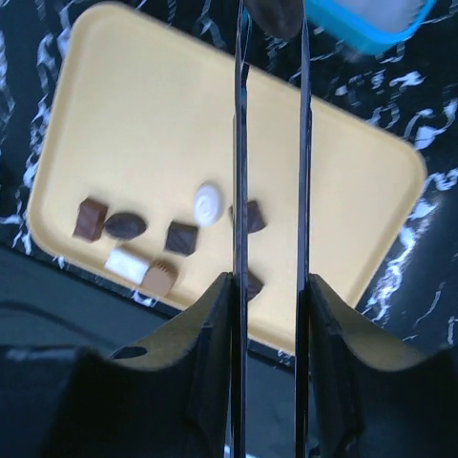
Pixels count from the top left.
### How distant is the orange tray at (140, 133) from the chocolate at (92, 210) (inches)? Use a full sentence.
A straight line from the chocolate at (92, 210) to the orange tray at (140, 133) would be 3 inches long.

